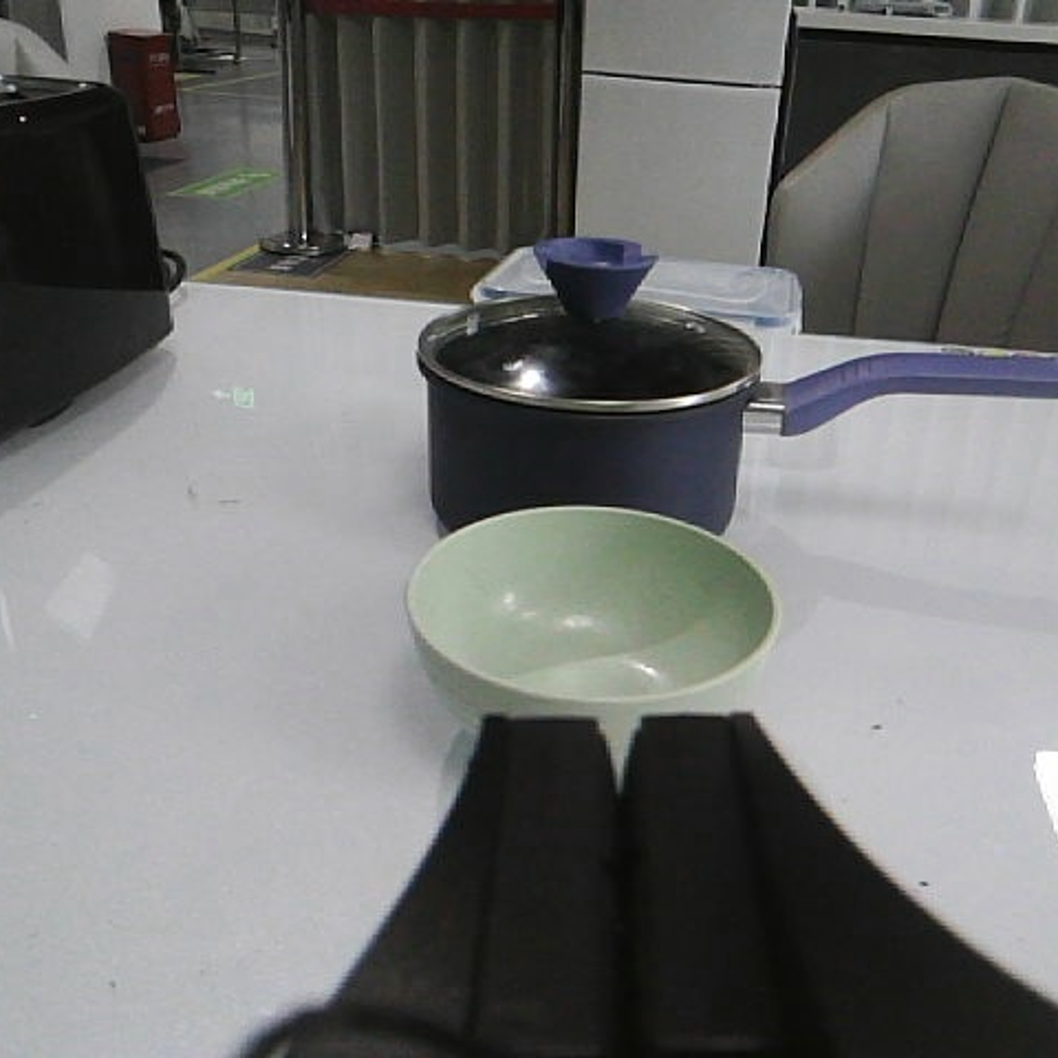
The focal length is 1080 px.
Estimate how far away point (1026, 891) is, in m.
0.35
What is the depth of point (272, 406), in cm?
69.6
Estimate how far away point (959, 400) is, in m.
0.78
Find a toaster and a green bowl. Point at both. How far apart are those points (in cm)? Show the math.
Toaster: at (36, 296), depth ≈ 61.0 cm
Green bowl: at (613, 616), depth ≈ 45.9 cm
Offset across the image ≈ 35.9 cm
Depth offset = 61.0 - 45.9 = 15.1 cm
Total distance = sqrt(offset across the image^2 + depth offset^2) = sqrt(35.9^2 + 15.1^2) = 38.9 cm
